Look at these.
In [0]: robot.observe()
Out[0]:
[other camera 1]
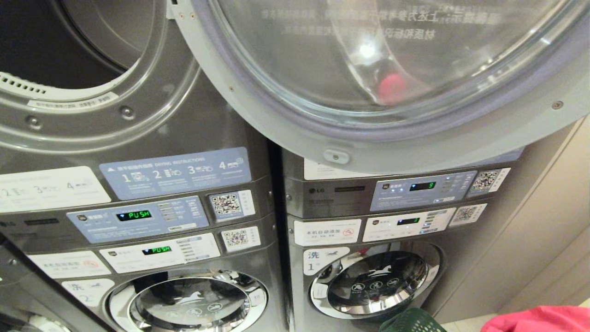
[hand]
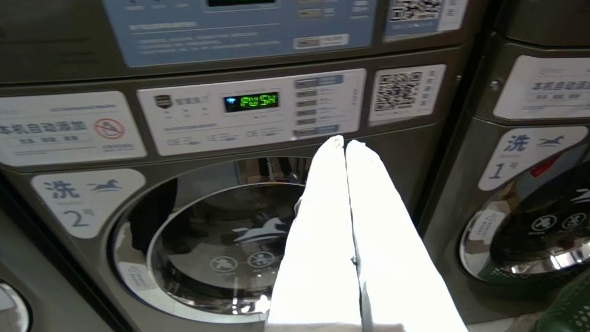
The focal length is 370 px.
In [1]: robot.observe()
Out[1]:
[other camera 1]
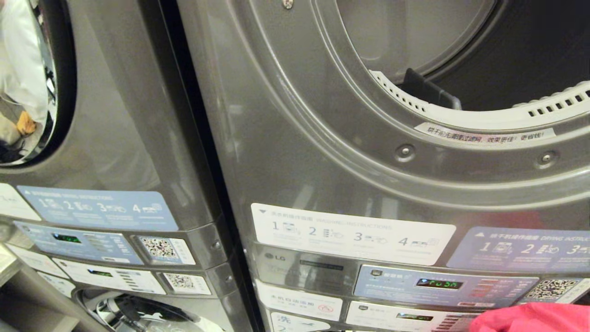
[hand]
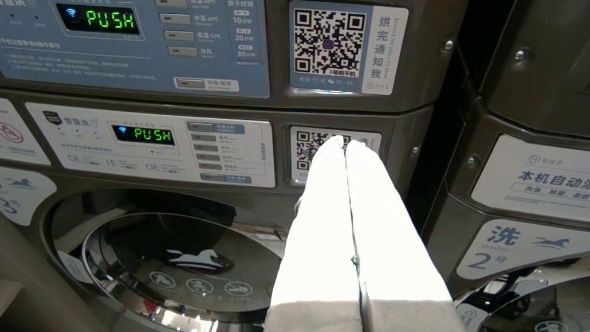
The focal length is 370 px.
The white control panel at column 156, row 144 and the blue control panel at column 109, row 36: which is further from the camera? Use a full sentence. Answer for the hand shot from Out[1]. Comparing the blue control panel at column 109, row 36 and the white control panel at column 156, row 144, the more distant object is the white control panel.
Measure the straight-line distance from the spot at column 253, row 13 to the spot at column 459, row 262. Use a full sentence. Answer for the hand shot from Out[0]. The spot at column 459, row 262 lies at a distance from the spot at column 253, row 13 of about 78.3 cm.
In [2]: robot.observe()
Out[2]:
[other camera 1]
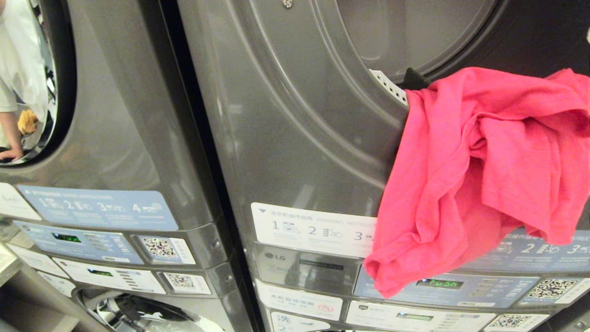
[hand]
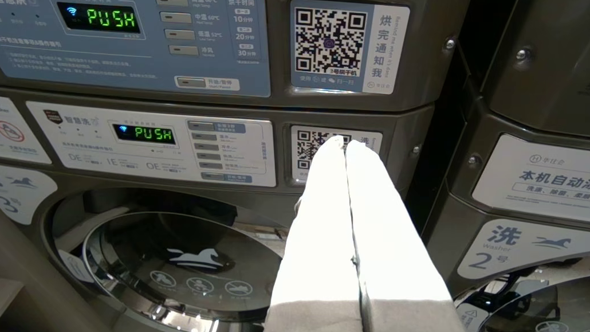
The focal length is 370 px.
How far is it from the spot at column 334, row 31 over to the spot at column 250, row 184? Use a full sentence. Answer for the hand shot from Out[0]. As the crow flies, the spot at column 334, row 31 to the spot at column 250, row 184 is 28.3 cm.
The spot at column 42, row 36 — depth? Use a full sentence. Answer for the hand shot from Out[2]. The spot at column 42, row 36 is at a depth of 37.2 cm.
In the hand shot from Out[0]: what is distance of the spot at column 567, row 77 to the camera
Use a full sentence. The distance between the camera and the spot at column 567, row 77 comes out to 53.9 cm.
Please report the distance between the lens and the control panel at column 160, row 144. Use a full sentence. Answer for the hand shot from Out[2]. The control panel at column 160, row 144 appears at a camera distance of 45.5 cm.
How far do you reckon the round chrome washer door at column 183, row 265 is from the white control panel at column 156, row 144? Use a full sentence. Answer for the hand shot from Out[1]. Taking depth into account, the round chrome washer door at column 183, row 265 and the white control panel at column 156, row 144 are 32.8 cm apart.
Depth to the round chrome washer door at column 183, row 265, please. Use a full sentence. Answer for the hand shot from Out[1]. The camera is separated from the round chrome washer door at column 183, row 265 by 70.4 cm.
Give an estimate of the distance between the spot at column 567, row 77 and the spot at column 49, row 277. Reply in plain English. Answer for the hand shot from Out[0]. Straight-line distance, the spot at column 567, row 77 to the spot at column 49, row 277: 98.8 cm.
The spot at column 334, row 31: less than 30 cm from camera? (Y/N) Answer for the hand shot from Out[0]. N
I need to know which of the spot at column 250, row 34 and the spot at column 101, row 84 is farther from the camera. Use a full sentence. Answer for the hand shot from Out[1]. Between the spot at column 250, row 34 and the spot at column 101, row 84, the one lying at greater depth is the spot at column 101, row 84.
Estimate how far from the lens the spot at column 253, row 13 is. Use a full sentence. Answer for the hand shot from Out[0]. Measured from the camera, the spot at column 253, row 13 is 40.9 cm away.
